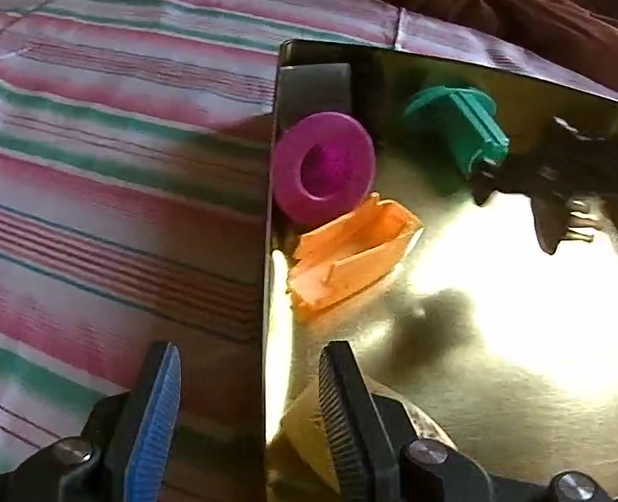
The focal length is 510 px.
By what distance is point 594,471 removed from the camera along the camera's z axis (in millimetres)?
202

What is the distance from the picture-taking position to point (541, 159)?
0.644ft

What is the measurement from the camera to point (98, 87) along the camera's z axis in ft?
1.090

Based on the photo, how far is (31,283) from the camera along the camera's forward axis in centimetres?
22.0

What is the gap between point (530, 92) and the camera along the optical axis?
13.06 inches

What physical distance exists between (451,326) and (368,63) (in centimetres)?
16.8

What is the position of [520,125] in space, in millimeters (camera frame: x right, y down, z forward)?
(161, -91, 351)

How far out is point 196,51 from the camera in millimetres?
377

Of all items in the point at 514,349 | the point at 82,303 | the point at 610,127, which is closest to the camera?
the point at 82,303

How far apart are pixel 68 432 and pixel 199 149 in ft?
0.612

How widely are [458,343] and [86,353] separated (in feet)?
0.565

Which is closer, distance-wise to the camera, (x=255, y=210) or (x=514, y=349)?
(x=514, y=349)

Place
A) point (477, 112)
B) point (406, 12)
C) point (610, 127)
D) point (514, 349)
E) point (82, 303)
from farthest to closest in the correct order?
point (406, 12) > point (610, 127) > point (477, 112) > point (514, 349) > point (82, 303)

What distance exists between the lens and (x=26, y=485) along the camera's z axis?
6.1 cm

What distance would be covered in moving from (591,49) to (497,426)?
44.5 centimetres

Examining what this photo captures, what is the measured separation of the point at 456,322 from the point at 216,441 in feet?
0.424

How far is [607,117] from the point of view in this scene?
33.9 centimetres

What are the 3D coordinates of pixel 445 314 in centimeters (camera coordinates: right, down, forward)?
(6.9, 3.2, 24.9)

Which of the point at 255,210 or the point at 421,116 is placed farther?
the point at 421,116

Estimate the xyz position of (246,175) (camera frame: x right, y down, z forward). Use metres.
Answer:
(-0.036, -0.044, 0.292)

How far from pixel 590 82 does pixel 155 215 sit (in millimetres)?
471

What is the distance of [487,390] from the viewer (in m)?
0.224
